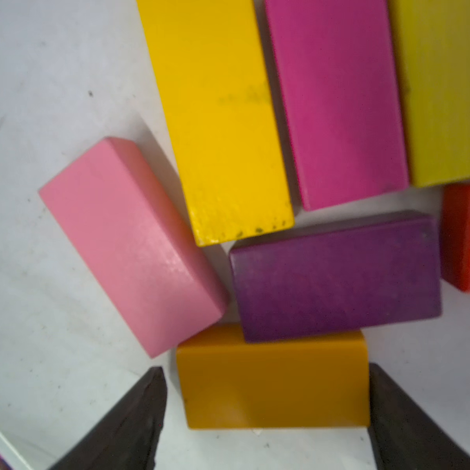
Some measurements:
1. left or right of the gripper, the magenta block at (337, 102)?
To center on the magenta block at (337, 102), the arm must translate right.
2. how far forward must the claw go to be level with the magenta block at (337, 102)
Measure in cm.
Moving straight along its axis, the tool tip reaches the level of the magenta block at (337, 102) after 1.2 centimeters.
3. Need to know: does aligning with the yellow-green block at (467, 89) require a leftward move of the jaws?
No.
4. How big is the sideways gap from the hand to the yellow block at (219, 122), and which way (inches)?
The lateral move that lines the hand up with the yellow block at (219, 122) is 0.5 inches to the left.
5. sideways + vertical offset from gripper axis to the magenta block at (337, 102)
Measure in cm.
The in-plane displacement from the gripper axis to the magenta block at (337, 102) amounts to 1.9 centimeters to the right and 8.5 centimeters up.
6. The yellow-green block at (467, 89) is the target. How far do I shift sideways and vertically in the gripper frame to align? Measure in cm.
To center the yellow-green block at (467, 89) on the tool axis, the gripper moves 5.1 centimeters to the right and 8.8 centimeters up.
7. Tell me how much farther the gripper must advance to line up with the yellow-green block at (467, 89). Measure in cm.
The approach depth from the fingertips to the yellow-green block at (467, 89) is about 1.1 centimeters.
